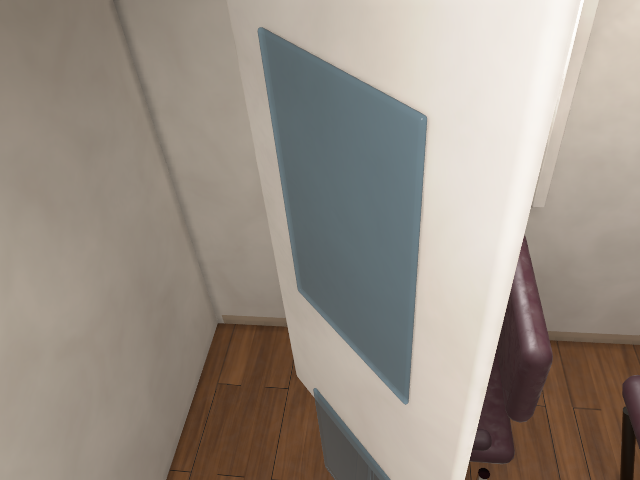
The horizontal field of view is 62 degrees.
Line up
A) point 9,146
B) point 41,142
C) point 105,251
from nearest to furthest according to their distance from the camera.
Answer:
1. point 9,146
2. point 41,142
3. point 105,251

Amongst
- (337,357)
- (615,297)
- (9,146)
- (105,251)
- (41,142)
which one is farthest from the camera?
(615,297)

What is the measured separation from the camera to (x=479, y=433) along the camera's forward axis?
1785 mm

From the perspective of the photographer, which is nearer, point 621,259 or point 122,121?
point 122,121

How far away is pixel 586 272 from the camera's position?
2574 millimetres

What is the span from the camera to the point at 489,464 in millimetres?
2473

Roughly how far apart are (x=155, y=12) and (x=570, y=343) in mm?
2592

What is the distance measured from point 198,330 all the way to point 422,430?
2.053 m

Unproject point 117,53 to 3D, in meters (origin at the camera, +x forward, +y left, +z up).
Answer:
(1.998, 0.753, 0.694)

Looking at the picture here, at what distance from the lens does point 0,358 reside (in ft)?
4.747

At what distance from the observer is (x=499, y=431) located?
195.1cm

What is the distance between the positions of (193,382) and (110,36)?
1748 millimetres

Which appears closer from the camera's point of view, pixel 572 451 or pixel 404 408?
pixel 404 408

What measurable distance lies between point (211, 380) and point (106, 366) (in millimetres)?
1005

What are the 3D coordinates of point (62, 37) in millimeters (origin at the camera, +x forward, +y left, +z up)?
(1672, 802, 631)

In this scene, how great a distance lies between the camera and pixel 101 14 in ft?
6.183

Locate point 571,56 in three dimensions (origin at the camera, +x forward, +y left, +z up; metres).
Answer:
(1.807, -0.846, 0.617)

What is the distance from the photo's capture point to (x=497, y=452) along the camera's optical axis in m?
1.904

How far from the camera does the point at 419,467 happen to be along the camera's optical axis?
1.142 meters

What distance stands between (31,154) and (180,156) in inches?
35.03

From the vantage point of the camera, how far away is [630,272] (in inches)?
100.00

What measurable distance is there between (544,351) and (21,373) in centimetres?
149.1

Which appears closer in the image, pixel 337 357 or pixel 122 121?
pixel 337 357
